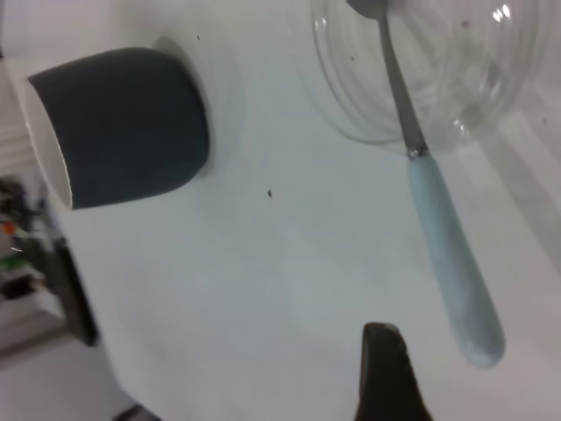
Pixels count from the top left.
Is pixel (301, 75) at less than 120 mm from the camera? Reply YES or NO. NO.
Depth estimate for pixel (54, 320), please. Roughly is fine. 3327 mm.
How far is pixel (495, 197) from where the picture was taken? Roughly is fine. 184 mm.
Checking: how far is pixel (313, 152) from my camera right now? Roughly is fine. 260 mm.
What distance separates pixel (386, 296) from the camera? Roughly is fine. 251 mm.
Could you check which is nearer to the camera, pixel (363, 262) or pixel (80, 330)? Pixel (363, 262).
